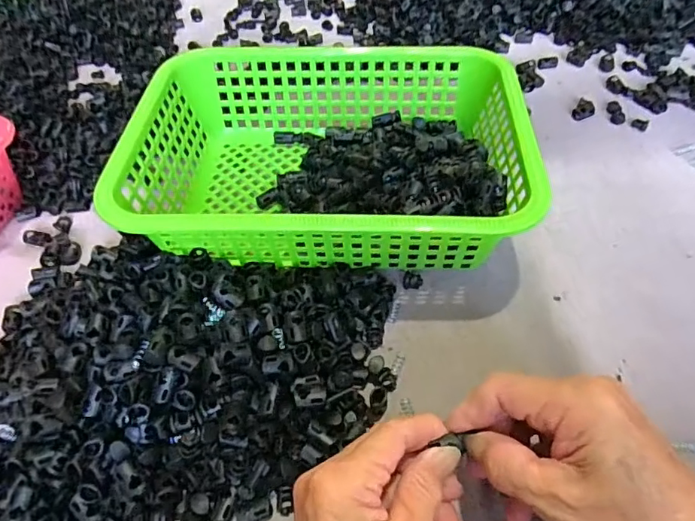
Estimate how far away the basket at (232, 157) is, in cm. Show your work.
Opposite edges: (94, 188), (551, 186)
True size ≈ 36.7 cm
Size in the image = √((551 - 94)² + (188 - 186)²) = 457 px
Focal length ≈ 510 px
Distance from the camera = focal length × true size / size in the image = 510 × 36.7 / 457 = 41.0 cm
